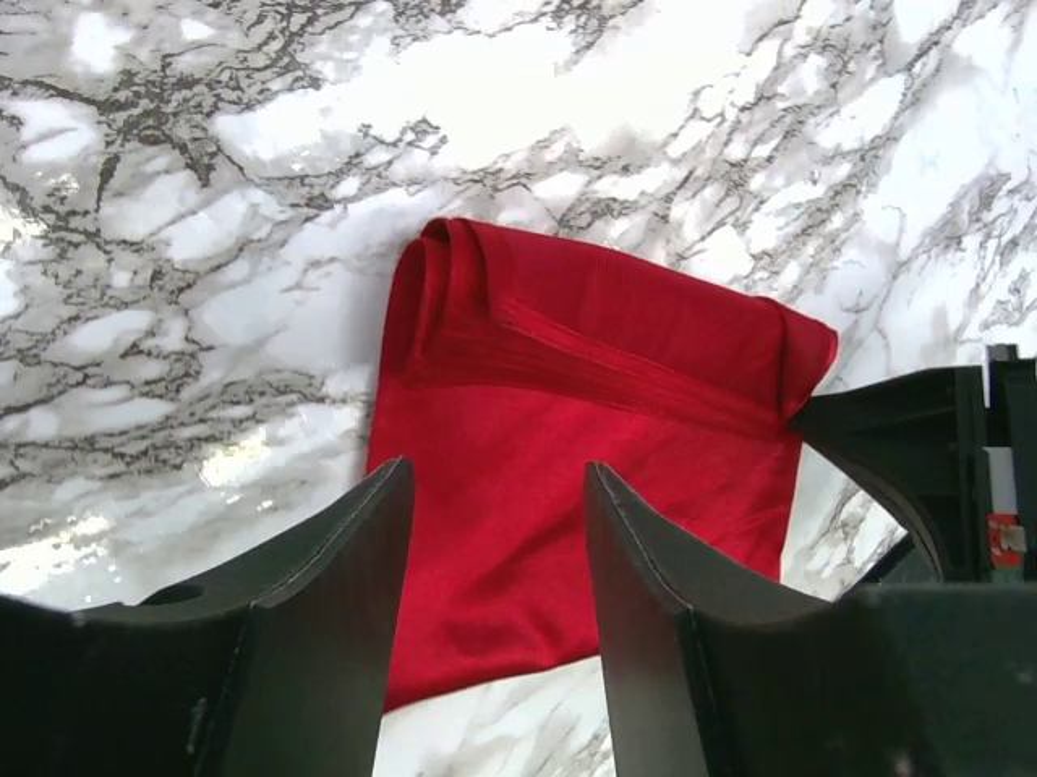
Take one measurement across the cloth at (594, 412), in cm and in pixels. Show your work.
True size ≈ 18.2 cm
Opposite edges: (544, 668), (626, 255)
Size in the image = √((626 - 544)² + (668 - 255)²) = 421 px
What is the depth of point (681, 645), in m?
0.058
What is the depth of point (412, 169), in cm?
20.4
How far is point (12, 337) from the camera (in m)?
0.160
